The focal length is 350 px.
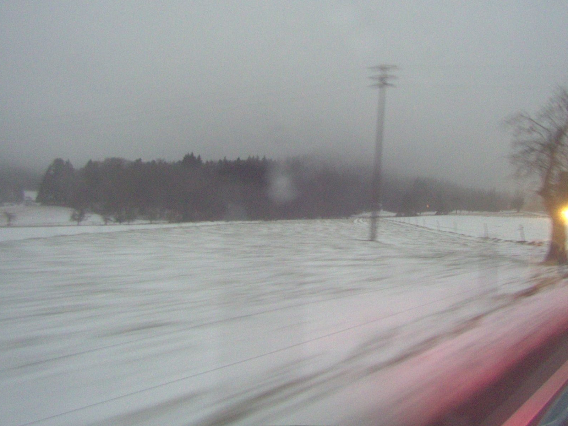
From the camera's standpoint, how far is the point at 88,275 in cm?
1119

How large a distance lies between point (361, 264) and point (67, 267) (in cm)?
1057

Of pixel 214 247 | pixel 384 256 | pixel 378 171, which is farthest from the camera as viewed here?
pixel 378 171

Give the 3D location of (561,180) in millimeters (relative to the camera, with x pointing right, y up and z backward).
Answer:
(11283, 1283, -13851)

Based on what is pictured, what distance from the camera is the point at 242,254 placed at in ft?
53.5

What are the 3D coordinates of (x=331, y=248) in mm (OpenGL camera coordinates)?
(2584, -1854, -18985)

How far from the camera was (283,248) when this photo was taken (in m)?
19.8

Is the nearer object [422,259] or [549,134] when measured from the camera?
[422,259]

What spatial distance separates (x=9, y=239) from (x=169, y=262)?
23.1m

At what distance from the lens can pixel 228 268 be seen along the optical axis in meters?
12.2

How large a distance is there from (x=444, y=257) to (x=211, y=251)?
37.5 feet

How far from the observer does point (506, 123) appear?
54.8 feet

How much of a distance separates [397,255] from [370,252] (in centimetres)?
162

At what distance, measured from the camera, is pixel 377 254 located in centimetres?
1644

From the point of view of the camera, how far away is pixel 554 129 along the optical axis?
1539 centimetres

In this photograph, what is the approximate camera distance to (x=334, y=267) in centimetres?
1159

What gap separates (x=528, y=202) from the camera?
16019mm

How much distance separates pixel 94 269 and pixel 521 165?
19871 mm

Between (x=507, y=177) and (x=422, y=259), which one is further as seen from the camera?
(x=507, y=177)

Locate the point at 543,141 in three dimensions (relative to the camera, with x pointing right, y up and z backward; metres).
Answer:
(12.15, 3.20, -15.93)

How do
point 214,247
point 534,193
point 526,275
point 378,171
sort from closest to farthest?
point 526,275
point 534,193
point 214,247
point 378,171

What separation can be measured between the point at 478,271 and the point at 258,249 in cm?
1156

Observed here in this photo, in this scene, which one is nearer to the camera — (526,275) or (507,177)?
(526,275)
